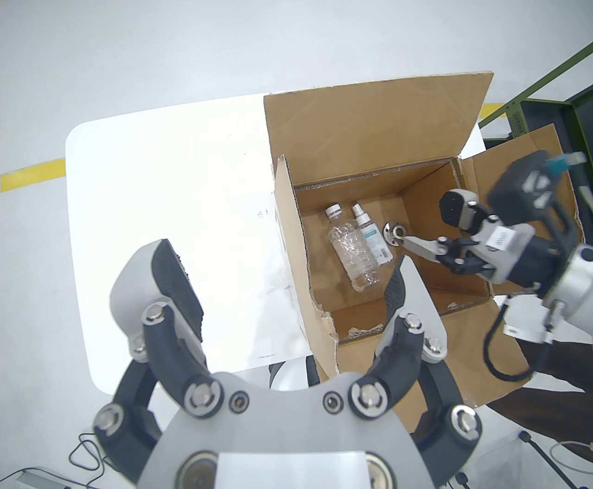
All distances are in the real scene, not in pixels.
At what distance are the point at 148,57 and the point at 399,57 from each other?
142.0cm

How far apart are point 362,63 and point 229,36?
2.508 feet

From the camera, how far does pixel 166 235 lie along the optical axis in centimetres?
46.2

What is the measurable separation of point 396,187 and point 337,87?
0.280 m

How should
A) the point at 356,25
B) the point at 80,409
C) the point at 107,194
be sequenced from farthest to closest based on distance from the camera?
the point at 356,25 > the point at 80,409 > the point at 107,194

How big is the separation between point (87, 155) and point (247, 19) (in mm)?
1336

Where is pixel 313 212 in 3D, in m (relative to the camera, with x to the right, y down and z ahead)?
(0.054, -0.075, 0.482)

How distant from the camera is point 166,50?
1.132 metres

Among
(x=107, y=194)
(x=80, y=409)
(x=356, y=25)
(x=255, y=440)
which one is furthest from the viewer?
(x=356, y=25)

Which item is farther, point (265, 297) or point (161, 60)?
point (161, 60)

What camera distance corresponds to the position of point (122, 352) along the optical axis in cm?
43.2

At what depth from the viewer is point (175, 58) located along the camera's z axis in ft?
3.710

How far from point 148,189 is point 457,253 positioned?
1.858 ft

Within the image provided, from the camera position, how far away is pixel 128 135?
47.2 cm

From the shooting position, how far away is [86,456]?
89.9 centimetres

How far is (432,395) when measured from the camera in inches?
3.03

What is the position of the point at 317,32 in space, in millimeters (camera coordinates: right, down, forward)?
(168, -1241, 1211)

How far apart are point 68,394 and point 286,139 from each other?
4.788 feet

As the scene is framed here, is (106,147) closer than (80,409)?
Yes

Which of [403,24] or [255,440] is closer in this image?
[255,440]

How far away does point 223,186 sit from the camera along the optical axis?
481 millimetres

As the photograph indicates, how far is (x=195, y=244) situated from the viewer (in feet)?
1.526

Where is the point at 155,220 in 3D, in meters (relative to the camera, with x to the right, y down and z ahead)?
(-0.282, -0.056, 0.462)
